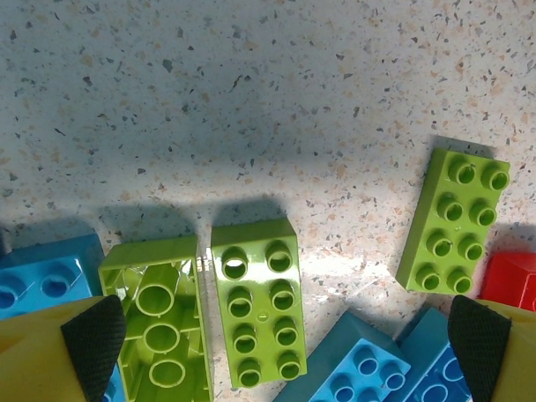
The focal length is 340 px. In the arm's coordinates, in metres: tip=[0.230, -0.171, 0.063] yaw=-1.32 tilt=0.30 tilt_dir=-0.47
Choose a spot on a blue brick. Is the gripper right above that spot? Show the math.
Blue brick: pixel (357, 364)
Where the gripper would land: (268, 262)
Error right in the picture: about 0.037 m
Error up in the picture: about -0.049 m
Picture right, in the arm's axes = (cos(yaw), sin(yaw)) = (cos(-1.32), sin(-1.32)) = (0.248, -0.969)
Picture up, in the arm's axes = (-sin(yaw), cos(yaw)) = (0.969, 0.248)
Move = error right * picture right + error up * picture up = 0.037 * (0.248, -0.969) + (-0.049) * (0.969, 0.248) = (-0.038, -0.048) m
Goal = tip + move = (0.230, -0.171) + (-0.038, -0.048) = (0.192, -0.219) m
Length of the move = sqrt((-0.038)^2 + (-0.048)^2) = 0.061 m
Lined up (within 0.02 m)? 0.061 >= 0.02, so no
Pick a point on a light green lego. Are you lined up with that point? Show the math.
Light green lego: pixel (463, 186)
Where the gripper would land: (268, 262)
Error right in the picture: about 0.084 m
Error up in the picture: about 0.023 m
Picture right, in the arm's axes = (cos(yaw), sin(yaw)) = (cos(-1.32), sin(-1.32)) = (0.248, -0.969)
Picture up, in the arm's axes = (-sin(yaw), cos(yaw)) = (0.969, 0.248)
Move = error right * picture right + error up * picture up = 0.084 * (0.248, -0.969) + 0.023 * (0.969, 0.248) = (0.043, -0.076) m
Goal = tip + move = (0.230, -0.171) + (0.043, -0.076) = (0.273, -0.247) m
Length of the move = sqrt(0.043^2 + (-0.076)^2) = 0.087 m
Lined up (within 0.02 m)? 0.087 >= 0.02, so no
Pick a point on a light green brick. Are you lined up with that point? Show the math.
Light green brick: pixel (152, 274)
Where the gripper would land: (268, 262)
Error right in the picture: about -0.041 m
Error up in the picture: about -0.004 m
Picture right, in the arm's axes = (cos(yaw), sin(yaw)) = (cos(-1.32), sin(-1.32)) = (0.248, -0.969)
Picture up, in the arm's axes = (-sin(yaw), cos(yaw)) = (0.969, 0.248)
Move = error right * picture right + error up * picture up = -0.041 * (0.248, -0.969) + (-0.004) * (0.969, 0.248) = (-0.014, 0.039) m
Goal = tip + move = (0.230, -0.171) + (-0.014, 0.039) = (0.216, -0.132) m
Length of the move = sqrt((-0.014)^2 + 0.039^2) = 0.041 m
Lined up (within 0.02 m)? 0.041 >= 0.02, so no
